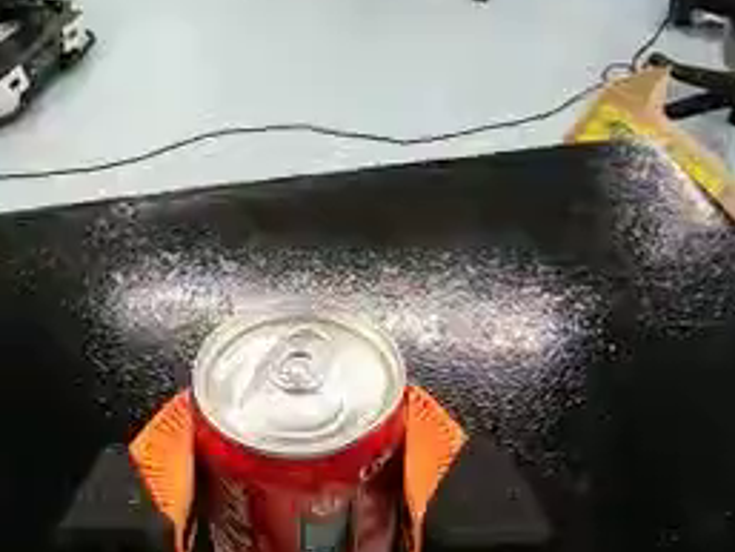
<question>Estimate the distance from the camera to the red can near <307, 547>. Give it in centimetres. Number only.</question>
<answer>17.5</answer>
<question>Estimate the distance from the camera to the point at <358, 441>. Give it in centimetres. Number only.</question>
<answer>16.0</answer>
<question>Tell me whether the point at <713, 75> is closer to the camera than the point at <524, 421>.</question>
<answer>no</answer>
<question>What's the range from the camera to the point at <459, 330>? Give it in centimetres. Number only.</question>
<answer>34.8</answer>
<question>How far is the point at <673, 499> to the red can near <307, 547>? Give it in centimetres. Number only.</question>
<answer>18.0</answer>
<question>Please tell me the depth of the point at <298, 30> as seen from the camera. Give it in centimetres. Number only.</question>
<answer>233.3</answer>
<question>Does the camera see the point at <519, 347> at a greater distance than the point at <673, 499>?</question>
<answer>yes</answer>
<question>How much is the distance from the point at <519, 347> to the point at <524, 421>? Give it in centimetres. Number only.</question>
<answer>4.4</answer>
